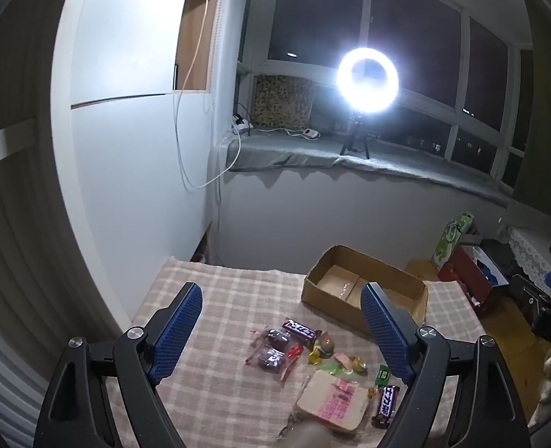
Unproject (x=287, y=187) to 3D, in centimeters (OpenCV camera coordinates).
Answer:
(4.3, -13.9, 87.5)

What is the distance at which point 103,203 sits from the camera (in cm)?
27.9

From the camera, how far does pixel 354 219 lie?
92.2 cm

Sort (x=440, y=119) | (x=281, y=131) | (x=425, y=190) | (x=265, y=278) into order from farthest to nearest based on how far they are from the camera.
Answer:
(x=440, y=119) → (x=281, y=131) → (x=425, y=190) → (x=265, y=278)

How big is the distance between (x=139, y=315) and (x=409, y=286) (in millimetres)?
597

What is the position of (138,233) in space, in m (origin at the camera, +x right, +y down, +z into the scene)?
(-0.268, 0.020, 0.400)

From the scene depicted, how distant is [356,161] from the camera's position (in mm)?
809

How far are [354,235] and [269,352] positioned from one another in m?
0.733

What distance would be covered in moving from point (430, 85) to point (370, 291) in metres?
1.869

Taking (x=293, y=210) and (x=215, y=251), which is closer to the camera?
(x=293, y=210)

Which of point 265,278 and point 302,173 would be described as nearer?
point 265,278

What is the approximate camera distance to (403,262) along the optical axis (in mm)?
1028

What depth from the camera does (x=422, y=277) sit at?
916mm

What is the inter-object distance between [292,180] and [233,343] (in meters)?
0.633

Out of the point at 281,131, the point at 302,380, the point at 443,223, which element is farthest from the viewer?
the point at 281,131

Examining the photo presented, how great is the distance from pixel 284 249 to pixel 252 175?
0.349 meters

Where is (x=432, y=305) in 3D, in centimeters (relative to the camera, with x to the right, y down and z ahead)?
(39.3, 20.7, 46.2)

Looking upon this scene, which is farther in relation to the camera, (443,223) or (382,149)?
(382,149)

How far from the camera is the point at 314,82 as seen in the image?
1253mm

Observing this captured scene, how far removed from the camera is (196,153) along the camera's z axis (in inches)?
26.31

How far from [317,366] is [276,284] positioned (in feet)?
0.694

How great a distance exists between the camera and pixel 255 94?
50.78 inches

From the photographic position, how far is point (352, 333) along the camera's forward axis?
40.6 centimetres
